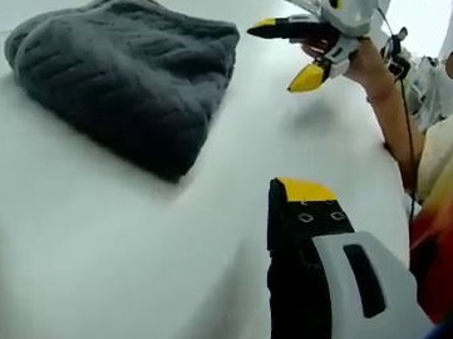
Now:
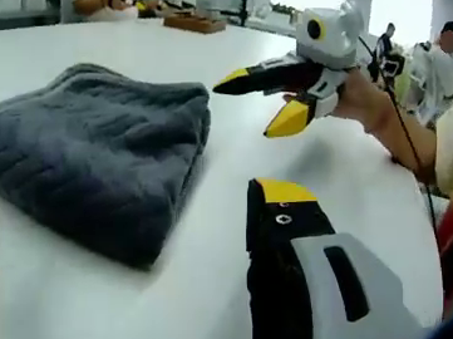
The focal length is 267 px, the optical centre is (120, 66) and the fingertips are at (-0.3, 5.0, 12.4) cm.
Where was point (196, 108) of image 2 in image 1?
[228, 44]
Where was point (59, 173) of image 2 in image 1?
[111, 80]
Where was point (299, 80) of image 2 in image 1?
[321, 35]
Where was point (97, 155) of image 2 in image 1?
[142, 69]
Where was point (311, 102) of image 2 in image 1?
[326, 66]
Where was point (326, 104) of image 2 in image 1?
[339, 69]
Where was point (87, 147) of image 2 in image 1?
[131, 62]
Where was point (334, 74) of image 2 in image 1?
[348, 41]
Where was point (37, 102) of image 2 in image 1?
[81, 17]
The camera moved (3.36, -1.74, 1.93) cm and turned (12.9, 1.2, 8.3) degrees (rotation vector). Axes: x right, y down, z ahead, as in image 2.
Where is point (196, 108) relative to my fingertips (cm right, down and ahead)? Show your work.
In image 1: (228, 44)
Lens distortion: too large to triangulate
Depth ≈ 23.2 cm
Right of the camera ≈ 6.8 cm
Down from the camera ≈ 3.8 cm
Offset = (right, down, depth) - fingertips = (6.8, 3.8, 23.2) - (-0.3, 5.0, 12.4) = (7.1, -1.2, 10.8) cm
Between the fingers? no
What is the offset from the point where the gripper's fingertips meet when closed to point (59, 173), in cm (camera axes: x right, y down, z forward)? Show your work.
In image 1: (111, 80)
Lens distortion: too large to triangulate
Depth ≈ 15.9 cm
Right of the camera ≈ -4.0 cm
Down from the camera ≈ 6.9 cm
Offset = (right, down, depth) - fingertips = (-4.0, 6.9, 15.9) - (-0.3, 5.0, 12.4) = (-3.7, 1.9, 3.5) cm
Between the fingers? no
